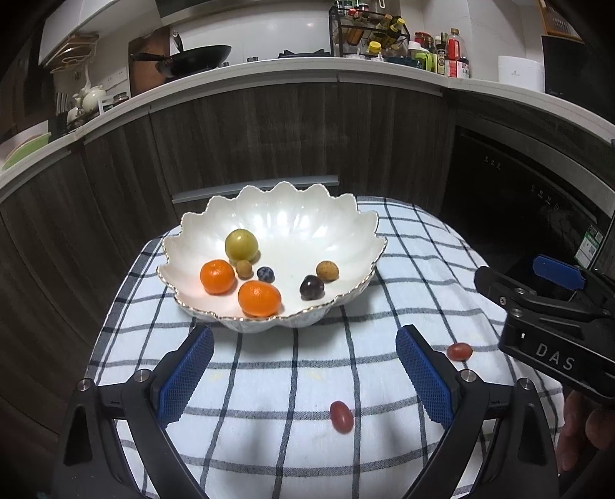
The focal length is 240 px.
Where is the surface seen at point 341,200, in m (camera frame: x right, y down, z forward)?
(0.058, -0.093, 0.351)

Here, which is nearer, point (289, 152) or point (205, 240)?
point (205, 240)

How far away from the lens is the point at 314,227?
1.235 feet

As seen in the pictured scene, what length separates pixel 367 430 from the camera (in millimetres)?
159

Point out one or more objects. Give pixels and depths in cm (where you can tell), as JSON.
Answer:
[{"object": "green round fruit", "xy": [241, 244], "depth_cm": 30.6}, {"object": "spice rack", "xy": [368, 34]}, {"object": "white scalloped bowl", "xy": [338, 227], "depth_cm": 35.1}, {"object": "wok", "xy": [200, 57]}, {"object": "dark grape", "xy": [311, 287], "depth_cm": 26.3}, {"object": "blueberry", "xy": [265, 273], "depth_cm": 29.1}]

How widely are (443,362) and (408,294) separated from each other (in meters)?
0.212

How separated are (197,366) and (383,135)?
76.5cm

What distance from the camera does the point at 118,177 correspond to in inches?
24.75

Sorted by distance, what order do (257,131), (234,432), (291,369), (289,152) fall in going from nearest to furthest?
(234,432)
(291,369)
(257,131)
(289,152)

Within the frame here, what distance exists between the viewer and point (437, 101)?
1.794ft

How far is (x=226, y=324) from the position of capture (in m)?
0.194

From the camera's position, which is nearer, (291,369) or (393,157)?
(291,369)

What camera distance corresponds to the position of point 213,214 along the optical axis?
357 mm

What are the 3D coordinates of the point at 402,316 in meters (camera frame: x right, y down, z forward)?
(0.113, 0.064, 0.251)

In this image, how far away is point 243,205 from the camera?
1.261 feet

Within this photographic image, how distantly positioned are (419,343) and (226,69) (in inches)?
28.36

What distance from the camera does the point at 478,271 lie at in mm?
124

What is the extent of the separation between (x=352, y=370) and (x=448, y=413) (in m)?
0.162
